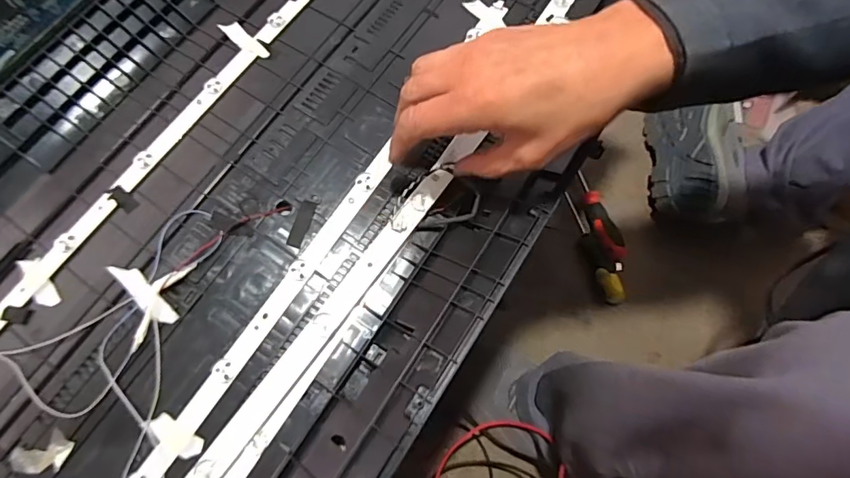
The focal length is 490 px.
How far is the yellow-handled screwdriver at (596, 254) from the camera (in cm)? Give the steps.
Opposite edges: (582, 194), (619, 304)
Actual size across the view ≈ 15.9 cm
Size in pixels = sqrt((619 - 582)^2 + (304 - 194)^2) = 116 px
Depth = focal length * actual size / size in pixels = 490 * 15.9 / 116 = 67.2 cm
